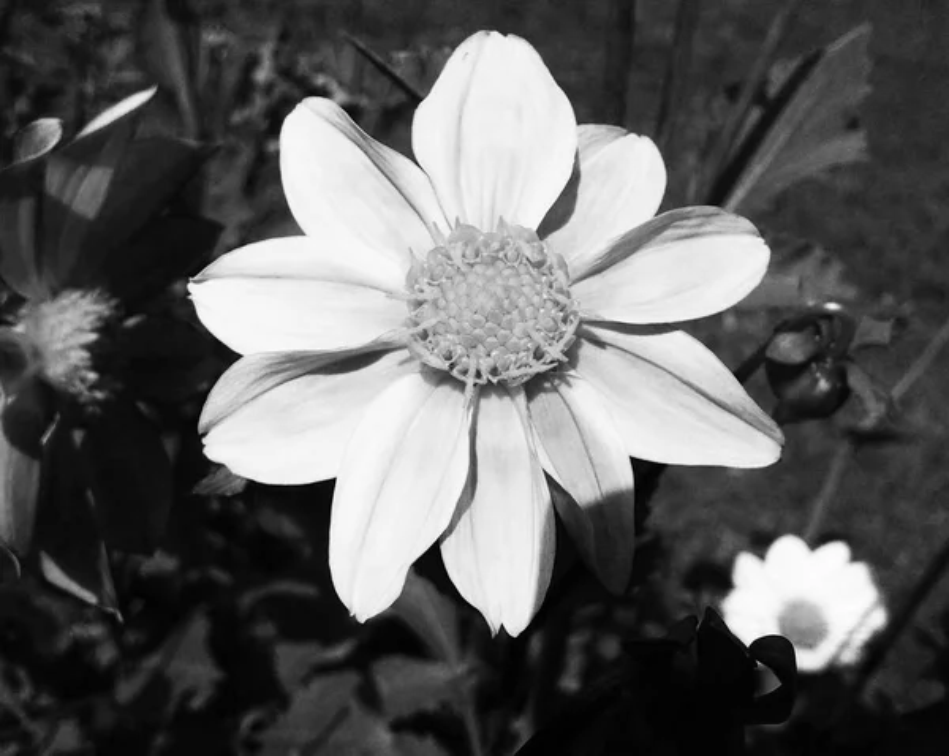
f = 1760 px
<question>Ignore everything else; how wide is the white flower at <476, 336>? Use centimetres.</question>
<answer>7 centimetres</answer>
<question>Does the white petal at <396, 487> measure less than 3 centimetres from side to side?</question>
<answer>yes</answer>
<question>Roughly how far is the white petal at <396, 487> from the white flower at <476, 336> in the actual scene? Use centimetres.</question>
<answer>2 centimetres</answer>
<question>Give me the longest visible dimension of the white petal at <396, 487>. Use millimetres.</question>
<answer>31 millimetres</answer>
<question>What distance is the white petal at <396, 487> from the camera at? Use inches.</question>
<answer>8 inches</answer>
